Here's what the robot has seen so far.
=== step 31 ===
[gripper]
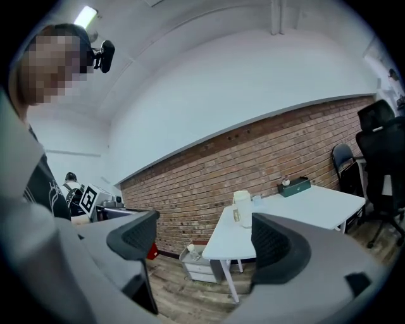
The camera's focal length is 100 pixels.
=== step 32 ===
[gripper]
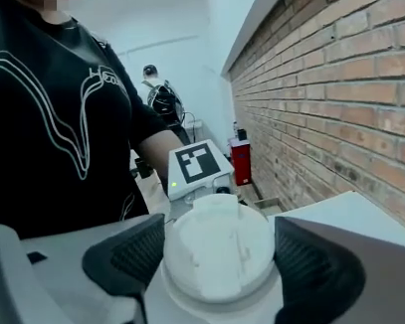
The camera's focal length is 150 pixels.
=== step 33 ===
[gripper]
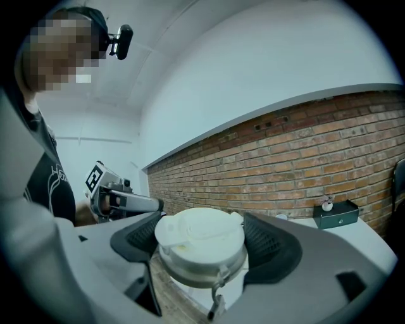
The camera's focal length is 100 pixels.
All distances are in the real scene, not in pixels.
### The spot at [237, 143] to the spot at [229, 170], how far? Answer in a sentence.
That's roughly 20.9 cm.

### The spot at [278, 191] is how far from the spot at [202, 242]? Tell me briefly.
approx 62.7 cm

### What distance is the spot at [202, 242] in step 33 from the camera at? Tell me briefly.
6.6 cm.

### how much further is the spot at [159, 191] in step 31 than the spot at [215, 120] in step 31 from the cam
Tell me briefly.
About 38.6 cm further away.

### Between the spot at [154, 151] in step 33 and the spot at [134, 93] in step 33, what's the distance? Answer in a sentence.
I'd say 169.3 cm.

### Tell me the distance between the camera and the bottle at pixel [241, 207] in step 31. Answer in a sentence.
It's 42.5 cm away.

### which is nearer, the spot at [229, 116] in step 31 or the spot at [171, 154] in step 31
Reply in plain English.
The spot at [229, 116] in step 31, by the look of it.

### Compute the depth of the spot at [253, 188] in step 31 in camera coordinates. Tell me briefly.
Close to 76.8 cm.

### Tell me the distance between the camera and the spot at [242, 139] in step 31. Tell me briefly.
Estimated at 82.6 cm.

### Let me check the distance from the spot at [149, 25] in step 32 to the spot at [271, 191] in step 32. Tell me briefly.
288.4 cm or so.

